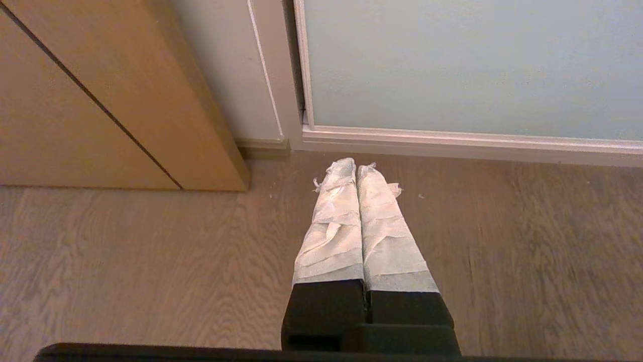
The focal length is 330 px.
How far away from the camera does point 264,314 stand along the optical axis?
65.5 cm

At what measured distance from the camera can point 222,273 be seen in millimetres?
692

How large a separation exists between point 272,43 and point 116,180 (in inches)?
19.10

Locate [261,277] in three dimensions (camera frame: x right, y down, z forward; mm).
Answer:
(-128, 195, 687)

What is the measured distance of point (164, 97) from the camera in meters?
0.464

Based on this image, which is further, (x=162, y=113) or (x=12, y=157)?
(x=12, y=157)

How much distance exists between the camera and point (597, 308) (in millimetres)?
646

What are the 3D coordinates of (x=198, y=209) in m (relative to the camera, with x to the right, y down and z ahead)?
(-0.287, 0.057, 0.756)

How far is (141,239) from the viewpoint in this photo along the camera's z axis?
2.397 feet

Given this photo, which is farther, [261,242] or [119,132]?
[261,242]

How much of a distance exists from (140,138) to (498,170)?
77.3 centimetres

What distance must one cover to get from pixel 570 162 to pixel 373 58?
1.913 ft

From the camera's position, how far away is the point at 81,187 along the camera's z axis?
2.604 ft

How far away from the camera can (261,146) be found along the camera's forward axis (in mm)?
768

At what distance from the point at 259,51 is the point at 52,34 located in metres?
0.267

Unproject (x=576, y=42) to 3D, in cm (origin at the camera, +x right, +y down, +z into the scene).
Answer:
(39.8, -22.2, 50.6)

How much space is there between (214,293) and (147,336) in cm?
14.9

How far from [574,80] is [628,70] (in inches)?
2.88

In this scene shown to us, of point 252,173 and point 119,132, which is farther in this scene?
point 252,173

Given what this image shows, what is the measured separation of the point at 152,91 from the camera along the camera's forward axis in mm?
454

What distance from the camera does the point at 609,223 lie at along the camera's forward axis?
721mm
